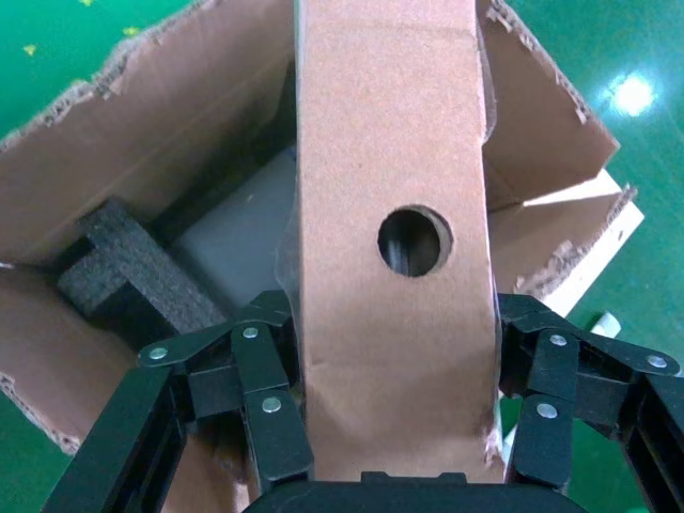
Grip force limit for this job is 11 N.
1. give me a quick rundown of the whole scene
A black two-sided gripper is around a long brown cardboard piece with a round hole in it. Behind it is an open cardboard box with torn edges and dark grey foam inside. It all sits over a shiny green floor.
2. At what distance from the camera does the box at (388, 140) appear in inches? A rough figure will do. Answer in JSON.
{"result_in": 5}
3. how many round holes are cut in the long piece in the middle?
One
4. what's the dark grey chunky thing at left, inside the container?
A piece of dark grey foam
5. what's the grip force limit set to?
11 N
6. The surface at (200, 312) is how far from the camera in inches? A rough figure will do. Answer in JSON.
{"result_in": 17}
